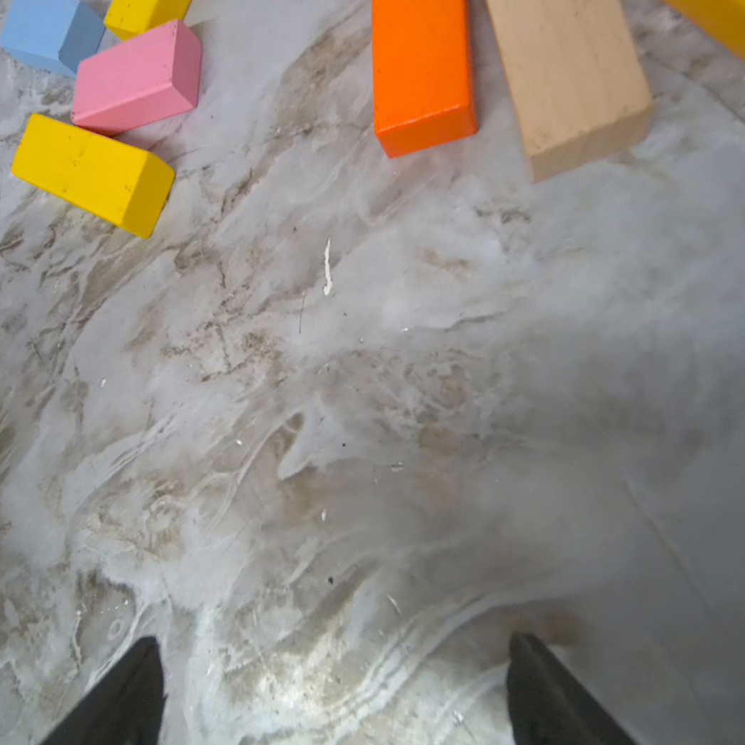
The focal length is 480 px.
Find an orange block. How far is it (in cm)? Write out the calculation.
Pixel: (420, 32)
Edge pixels: (374, 62), (470, 54)
Size in the image = √((470 - 374)² + (62 - 54)²) = 96 px
Physical size ≈ 2.9 cm
Depth = focal length · physical size / size in the image = 480 · 2.9 / 96 = 14.5 cm
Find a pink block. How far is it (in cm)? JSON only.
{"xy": [136, 82], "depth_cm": 19.6}
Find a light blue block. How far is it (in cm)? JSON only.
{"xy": [51, 32], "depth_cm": 23.0}
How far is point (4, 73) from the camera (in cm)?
27.2
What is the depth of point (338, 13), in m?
0.175
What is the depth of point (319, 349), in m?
0.161
